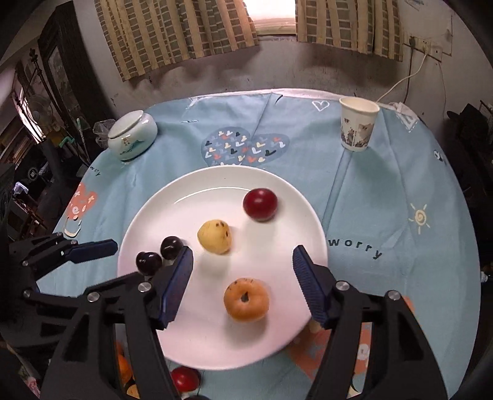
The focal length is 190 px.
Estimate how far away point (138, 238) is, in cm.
23.4
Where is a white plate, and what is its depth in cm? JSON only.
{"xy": [202, 338], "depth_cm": 16.0}
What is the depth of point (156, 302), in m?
0.067
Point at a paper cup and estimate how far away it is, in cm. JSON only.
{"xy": [358, 113], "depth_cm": 22.6}
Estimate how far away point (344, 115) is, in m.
0.253
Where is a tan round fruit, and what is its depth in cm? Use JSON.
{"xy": [214, 234], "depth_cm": 20.5}
